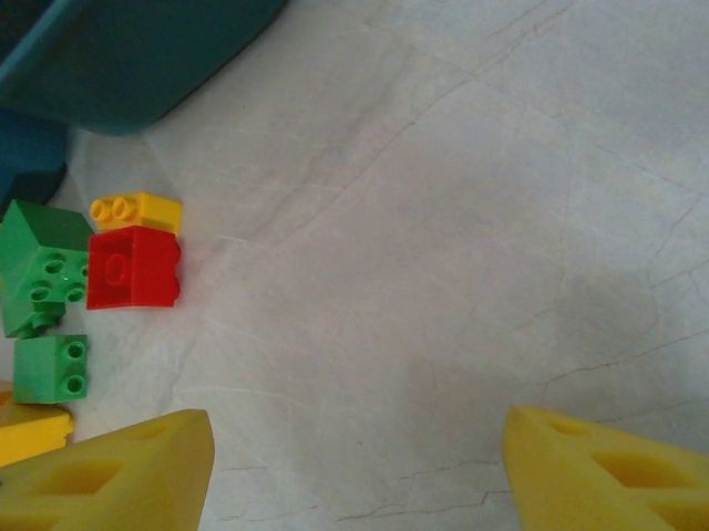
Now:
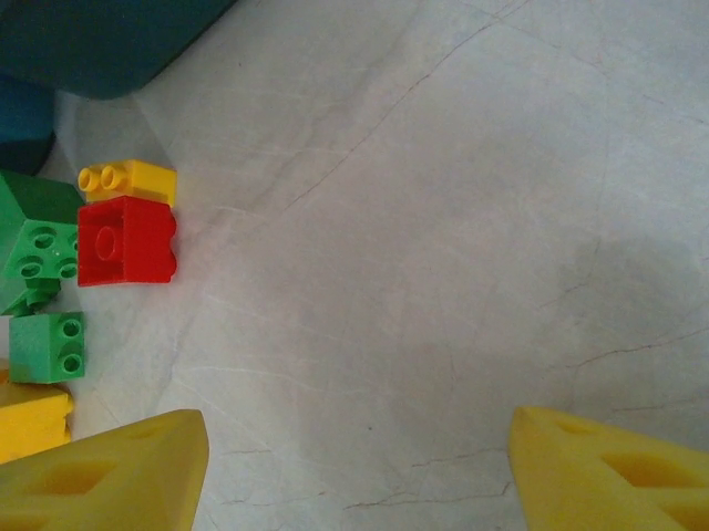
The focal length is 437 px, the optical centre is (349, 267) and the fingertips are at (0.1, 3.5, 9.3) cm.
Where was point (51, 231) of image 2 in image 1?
[62, 257]
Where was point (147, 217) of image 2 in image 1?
[154, 245]
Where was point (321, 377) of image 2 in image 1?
[315, 396]
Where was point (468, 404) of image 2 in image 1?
[449, 419]
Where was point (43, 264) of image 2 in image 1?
[52, 289]
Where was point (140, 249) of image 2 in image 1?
[146, 275]
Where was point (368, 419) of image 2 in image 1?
[358, 435]
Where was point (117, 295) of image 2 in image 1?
[121, 319]
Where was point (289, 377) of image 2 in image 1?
[285, 396]
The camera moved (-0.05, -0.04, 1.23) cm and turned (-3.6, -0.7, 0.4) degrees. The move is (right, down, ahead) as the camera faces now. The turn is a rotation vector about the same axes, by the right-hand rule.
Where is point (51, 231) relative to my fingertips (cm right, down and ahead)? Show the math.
Match in image 1: (62, 257)
Lens distortion: small
With the camera's turn undone = (62, 257) rotated by (3.6, 0.7, -0.4) degrees = (69, 232)
Shift in x = 69 - 51 = 18 px
Pixels from centre = 69 - 349 = -280 px
Depth = (focal length * move right - pixels from centre * move ahead) / shift = (437 * (-0.05) - (-280) * 1.23) / 18 = (-21.85 - (-344.4)) / 18 = 322.55 / 18 = 17.9 cm
Right of the camera ≈ -12.4 cm
Down from the camera ≈ -1.5 cm
Offset = (right, down, depth) - fingertips = (-12.4, -1.5, 17.9) - (0.1, 3.5, 9.3) = (-12.5, -5.0, 8.6) cm
Between the fingers? no
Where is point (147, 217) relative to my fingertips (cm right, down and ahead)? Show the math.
Match in image 1: (154, 245)
Lens distortion: small, but the shift is too small to rely on once the turn is undone
Depth by eye ≈ 16.1 cm
Right of the camera = (x - centre x) * depth / focal length = (147 - 349) * 16.1 / 437 = -7.4 cm
Down from the camera = (y - centre y) * depth / focal length = (217 - 267) * 16.1 / 437 = -1.8 cm
Offset = (right, down, depth) - fingertips = (-7.4, -1.8, 16.1) - (0.1, 3.5, 9.3) = (-7.5, -5.3, 6.8) cm
Between the fingers? no
